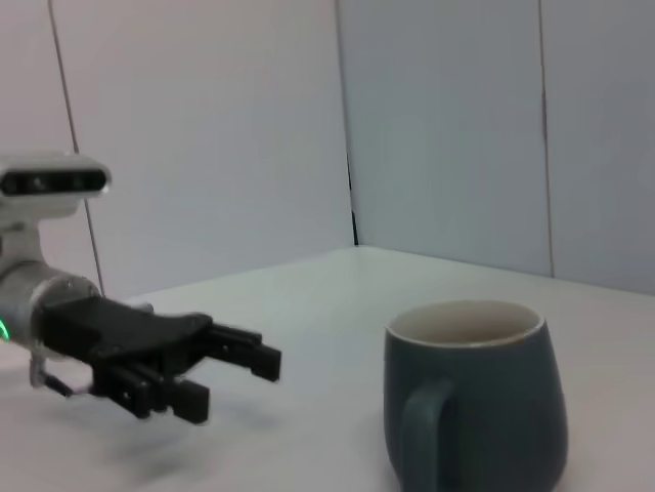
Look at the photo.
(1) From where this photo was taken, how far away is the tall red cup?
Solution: tall red cup not visible
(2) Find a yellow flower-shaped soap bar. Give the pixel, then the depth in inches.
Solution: no yellow flower-shaped soap bar visible
